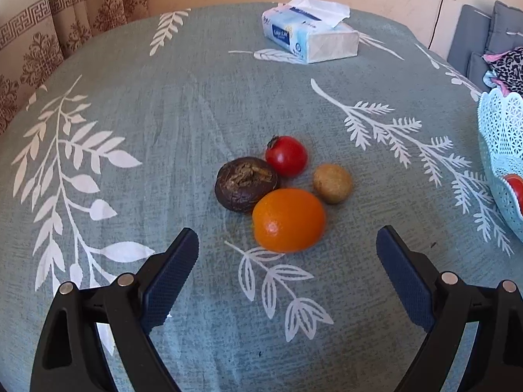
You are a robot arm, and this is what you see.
> Reading across the image the way English is read, which one comes earlier, the dark wrinkled fruit located at (245, 183) or the small brown fruit located at (331, 183)?
the dark wrinkled fruit
> Going left to right through the image, is the small brown fruit located at (331, 183) the first of the dark wrinkled fruit located at (245, 183) and the small brown fruit located at (331, 183) you would count?
no
